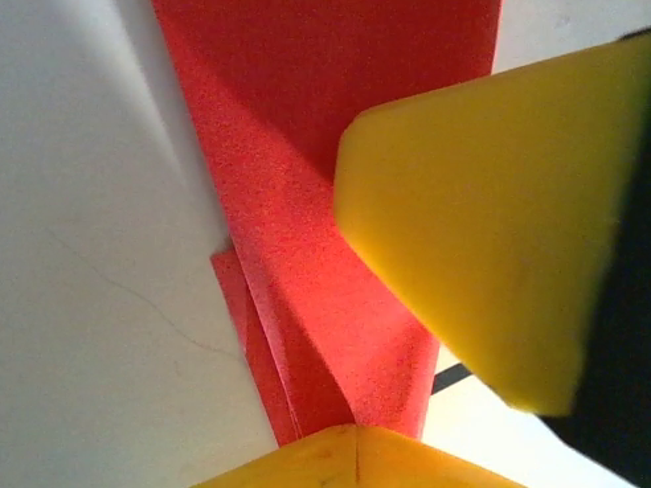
distant one of pixel (631, 13), pixel (155, 214): Pixel (631, 13)
pixel (348, 450) range from camera: 3.1 inches
camera depth of pixel (379, 16): 3.0 inches
